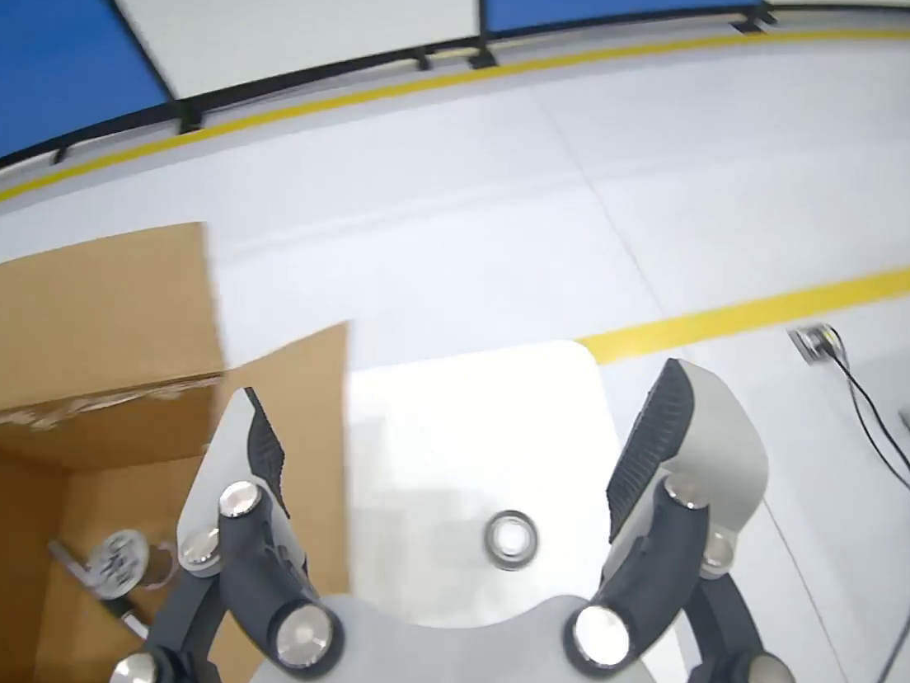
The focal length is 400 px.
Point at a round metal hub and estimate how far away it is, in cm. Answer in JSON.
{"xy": [511, 536], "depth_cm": 38.9}
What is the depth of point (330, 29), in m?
1.687
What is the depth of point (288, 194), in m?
1.547
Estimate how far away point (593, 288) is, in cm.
124.7
